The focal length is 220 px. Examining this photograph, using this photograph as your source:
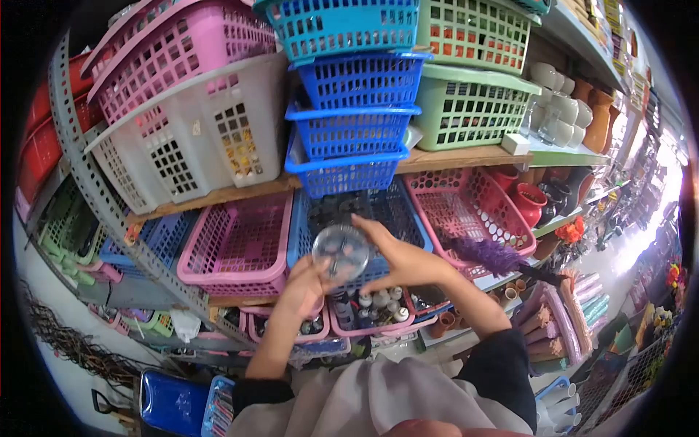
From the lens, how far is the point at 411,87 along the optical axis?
18.5 centimetres

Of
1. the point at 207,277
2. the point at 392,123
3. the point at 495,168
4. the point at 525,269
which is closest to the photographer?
the point at 392,123

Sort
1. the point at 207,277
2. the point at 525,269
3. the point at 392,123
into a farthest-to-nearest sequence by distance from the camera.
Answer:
1. the point at 207,277
2. the point at 525,269
3. the point at 392,123

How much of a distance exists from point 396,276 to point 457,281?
97 mm

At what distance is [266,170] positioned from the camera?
10.73 inches

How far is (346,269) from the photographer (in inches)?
13.89

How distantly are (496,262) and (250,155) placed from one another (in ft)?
1.43

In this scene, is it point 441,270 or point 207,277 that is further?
point 207,277

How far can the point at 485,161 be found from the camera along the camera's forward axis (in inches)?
12.93

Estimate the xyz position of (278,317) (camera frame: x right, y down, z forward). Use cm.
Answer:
(-12.1, 16.2, 31.7)

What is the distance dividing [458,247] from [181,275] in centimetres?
64.9

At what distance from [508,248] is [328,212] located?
0.49 m

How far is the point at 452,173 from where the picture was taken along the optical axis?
772mm

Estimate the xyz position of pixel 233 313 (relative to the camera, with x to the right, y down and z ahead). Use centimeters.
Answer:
(-46.0, 37.0, 69.9)

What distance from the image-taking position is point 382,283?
1.041ft

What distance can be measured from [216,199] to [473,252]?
472 millimetres

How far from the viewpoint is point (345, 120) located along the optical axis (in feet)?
0.64

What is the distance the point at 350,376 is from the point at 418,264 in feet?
0.75

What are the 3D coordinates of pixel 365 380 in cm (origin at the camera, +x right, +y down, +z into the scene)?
(1.9, 28.2, 30.7)

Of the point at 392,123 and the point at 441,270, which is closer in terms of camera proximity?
the point at 392,123

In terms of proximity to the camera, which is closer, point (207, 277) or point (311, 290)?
point (311, 290)

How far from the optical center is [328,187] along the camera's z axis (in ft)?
0.82

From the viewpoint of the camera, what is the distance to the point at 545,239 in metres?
0.97
